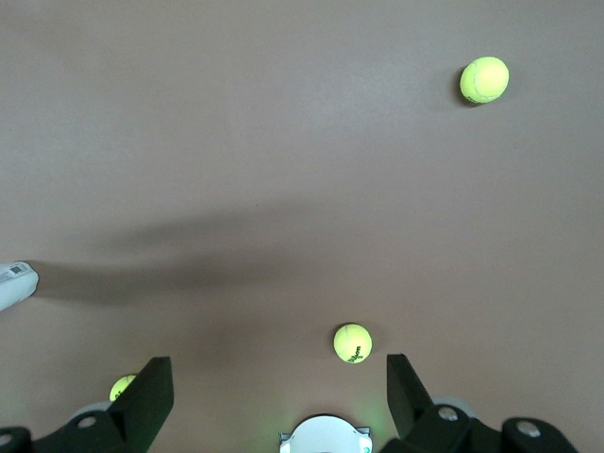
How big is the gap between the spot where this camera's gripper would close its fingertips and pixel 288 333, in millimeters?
549

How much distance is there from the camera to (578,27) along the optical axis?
0.56m

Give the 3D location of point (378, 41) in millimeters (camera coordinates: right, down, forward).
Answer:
(117, -294, 570)

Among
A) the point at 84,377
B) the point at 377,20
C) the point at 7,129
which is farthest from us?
the point at 84,377

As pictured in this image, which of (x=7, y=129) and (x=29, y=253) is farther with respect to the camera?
(x=29, y=253)

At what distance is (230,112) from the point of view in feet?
1.98

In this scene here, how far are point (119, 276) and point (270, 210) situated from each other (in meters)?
0.31

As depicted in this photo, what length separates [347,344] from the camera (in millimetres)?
638

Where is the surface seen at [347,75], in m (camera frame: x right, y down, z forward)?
(0.070, -0.244, 0.584)

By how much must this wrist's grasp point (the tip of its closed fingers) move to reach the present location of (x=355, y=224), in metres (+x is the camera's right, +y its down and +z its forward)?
(0.100, -0.067, 0.477)

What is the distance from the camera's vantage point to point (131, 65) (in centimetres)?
59.0

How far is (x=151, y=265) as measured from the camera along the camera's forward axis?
67.0 centimetres

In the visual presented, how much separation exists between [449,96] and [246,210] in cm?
38.6

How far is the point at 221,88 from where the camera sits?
0.59m

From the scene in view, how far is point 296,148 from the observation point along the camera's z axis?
614 millimetres

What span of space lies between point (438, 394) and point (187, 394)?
0.50 metres

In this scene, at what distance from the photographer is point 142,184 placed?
636 millimetres

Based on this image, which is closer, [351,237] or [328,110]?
[328,110]

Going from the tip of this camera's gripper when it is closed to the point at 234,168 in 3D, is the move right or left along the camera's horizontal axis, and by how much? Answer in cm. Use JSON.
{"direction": "left", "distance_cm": 10.8}

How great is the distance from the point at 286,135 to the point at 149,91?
0.777 feet

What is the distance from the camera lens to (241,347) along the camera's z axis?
2.309ft

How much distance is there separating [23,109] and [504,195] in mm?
830

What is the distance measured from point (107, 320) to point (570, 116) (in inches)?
35.26

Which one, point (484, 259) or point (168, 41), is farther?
point (484, 259)

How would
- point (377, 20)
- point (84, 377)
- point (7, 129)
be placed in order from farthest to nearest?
1. point (84, 377)
2. point (7, 129)
3. point (377, 20)

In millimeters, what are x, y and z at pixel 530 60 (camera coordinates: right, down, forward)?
(357, -263, 570)

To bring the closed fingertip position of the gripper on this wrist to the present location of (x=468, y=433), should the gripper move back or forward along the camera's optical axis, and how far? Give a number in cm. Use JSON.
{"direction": "back", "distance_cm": 6.5}
